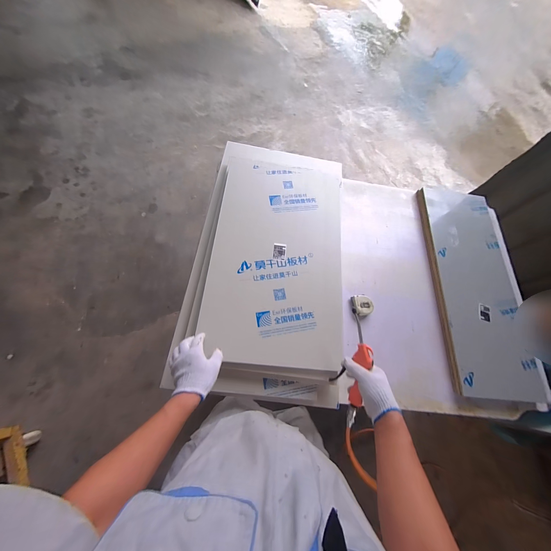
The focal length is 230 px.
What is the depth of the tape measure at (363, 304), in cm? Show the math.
Opposite edges: (350, 306), (374, 306)
Physical size ≈ 7.7 cm
Size in pixels = 374 − 350 = 24 px
Distance = focal length × physical size ÷ size in pixels = 230 × 7.7 ÷ 24 = 73.8 cm
